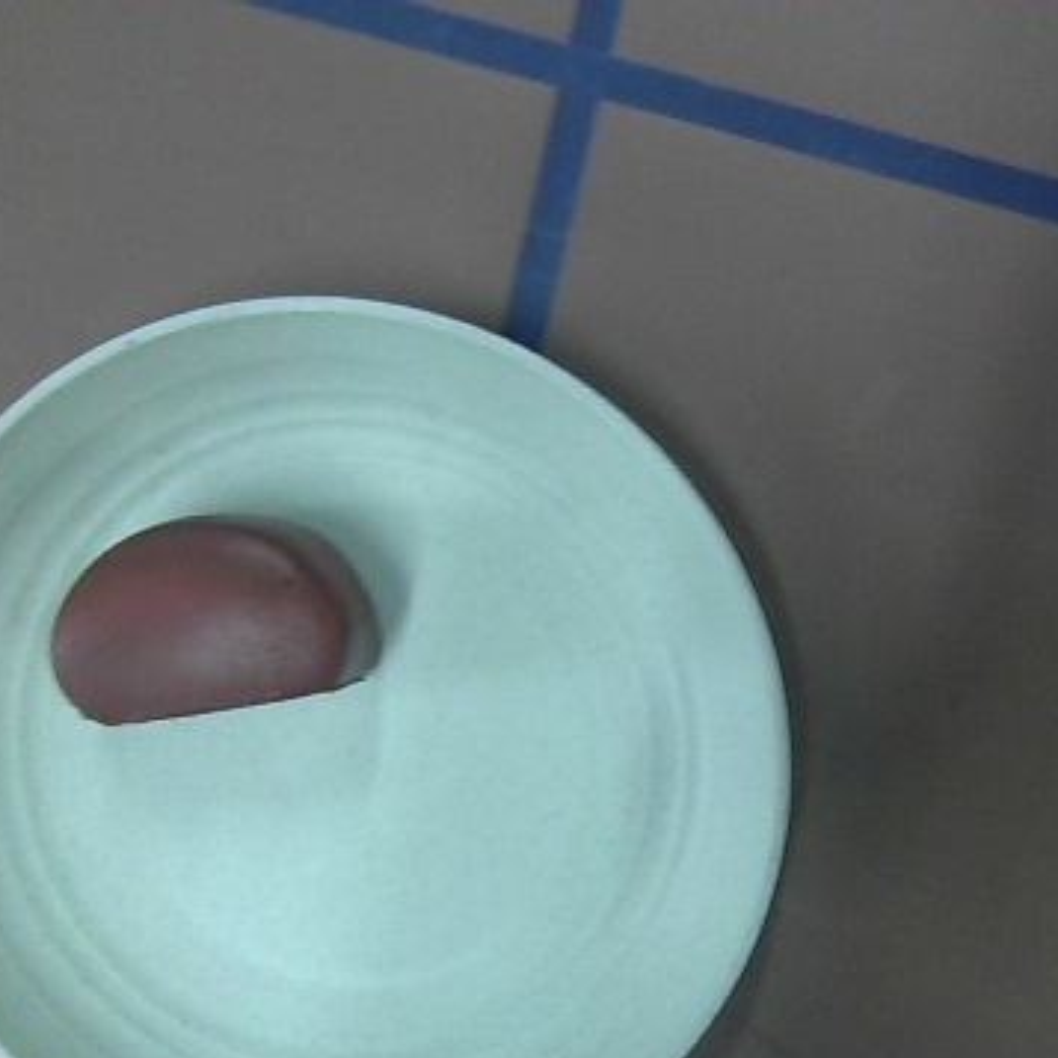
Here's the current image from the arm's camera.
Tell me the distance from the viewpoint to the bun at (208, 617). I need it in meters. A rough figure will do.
Roughly 0.28 m.
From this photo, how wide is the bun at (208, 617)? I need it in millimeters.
Best guess: 40 mm.
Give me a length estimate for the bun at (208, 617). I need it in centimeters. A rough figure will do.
It's 6 cm long.
